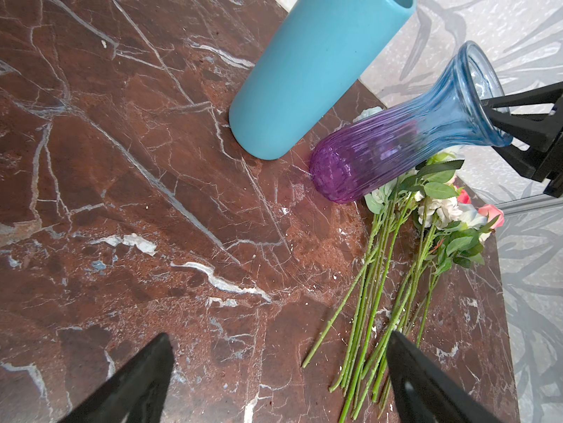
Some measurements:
Give me the range from the camera to the teal cylinder vase at (311,80). (Unit: meters) -> 0.220 meters.
Along the viewing direction, how far away is the flowers at (443,210)? (Unit: meters) -> 0.449 meters.
Guess how far the point at (289,78) is from the lens. (Unit: meters) -> 0.228 meters.
0.1 meters — is the point at (49,214) closer than that to the camera? Return a boolean. -> False
The flowers at (443,210) are how far from the teal cylinder vase at (311,80)? (Unit: meters) -> 0.378 meters.
Compute the depth of the point at (375,391) in camera coordinates. (Unit: meters) -> 0.349 meters.
Give me the range from the camera to the point at (327,32). (Unit: meters) -> 0.187 meters.
Estimate depth: the point at (460,294). (Unit: meters) -> 0.553 meters.
